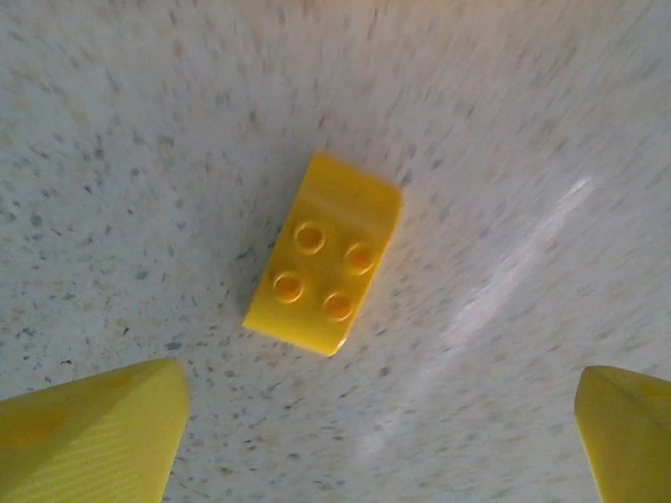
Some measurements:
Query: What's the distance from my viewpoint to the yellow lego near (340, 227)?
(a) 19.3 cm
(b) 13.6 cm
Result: b
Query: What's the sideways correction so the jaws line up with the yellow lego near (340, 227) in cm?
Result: left by 1.3 cm
